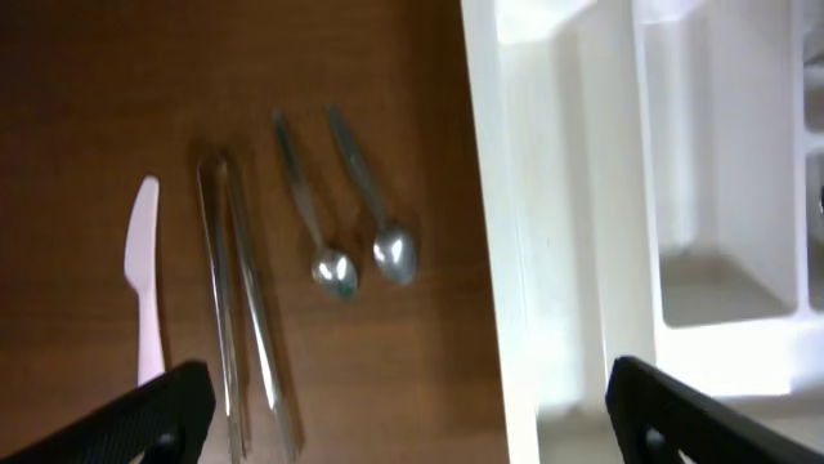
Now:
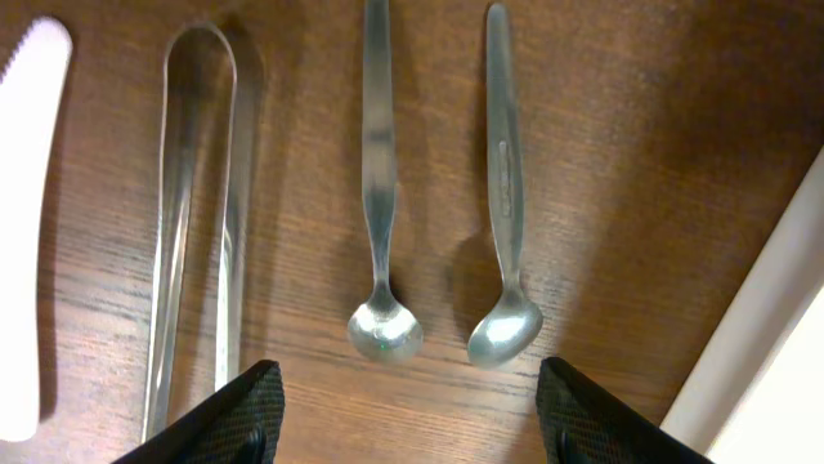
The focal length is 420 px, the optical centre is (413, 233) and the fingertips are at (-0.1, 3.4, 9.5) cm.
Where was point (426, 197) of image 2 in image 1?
[331, 198]
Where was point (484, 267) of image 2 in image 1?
[373, 222]
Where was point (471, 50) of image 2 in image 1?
[324, 125]
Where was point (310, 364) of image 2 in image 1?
[307, 315]
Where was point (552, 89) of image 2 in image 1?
[369, 129]
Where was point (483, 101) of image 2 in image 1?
[336, 144]
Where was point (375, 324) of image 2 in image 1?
[330, 272]
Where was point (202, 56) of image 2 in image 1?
[213, 170]
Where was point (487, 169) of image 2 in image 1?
[351, 172]
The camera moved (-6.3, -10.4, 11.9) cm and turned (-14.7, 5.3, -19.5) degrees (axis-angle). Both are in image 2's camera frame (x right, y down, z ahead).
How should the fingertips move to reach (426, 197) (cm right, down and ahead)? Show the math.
Same point in image 1: (331, 198)
Lens distortion: small
Corrected for the turn = (331, 198) rotated by (14.7, -5.3, 19.5) degrees = (321, 49)
Disparity in y = 49 - 197 = -148 px
Pixels from centre = 49 - 233 = -184 px
Depth = (focal length · move down - pixels from centre · move ahead) / disparity = (420 · (-10.4) - (-184) · 11.9) / (-148) = (-4368 - (-2189.6)) / (-148) = -2178.4 / (-148) = 14.7 cm
Right of the camera = (x - centre x) · depth / focal length = (426 - 413) · 14.7 / 420 = 0.5 cm
Down from the camera = (y - centre y) · depth / focal length = (197 - 233) · 14.7 / 420 = -1.3 cm
Offset = (right, down, depth) - fingertips = (0.5, -1.3, 14.7) - (-0.1, 3.4, 9.5) = (0.6, -4.7, 5.2) cm
Would closing now pinch that exact spot? no
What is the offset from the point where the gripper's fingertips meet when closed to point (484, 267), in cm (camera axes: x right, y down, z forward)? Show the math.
Same point in image 1: (373, 222)
Lens distortion: small
Corrected for the turn = (373, 222) rotated by (14.7, -5.3, 19.5) degrees = (356, 92)
Disparity in y = 92 - 267 = -175 px
Pixels from centre = 92 - 233 = -141 px
Depth = (focal length · move down - pixels from centre · move ahead) / disparity = (420 · (-10.4) - (-141) · 11.9) / (-175) = (-4368 - (-1677.9)) / (-175) = -2690.1 / (-175) = 15.4 cm
Right of the camera = (x - centre x) · depth / focal length = (484 - 413) · 15.4 / 420 = 2.6 cm
Down from the camera = (y - centre y) · depth / focal length = (267 - 233) · 15.4 / 420 = 1.2 cm
Offset = (right, down, depth) - fingertips = (2.6, 1.2, 15.4) - (-0.1, 3.4, 9.5) = (2.7, -2.2, 5.9) cm
Would closing now pinch that exact spot? no
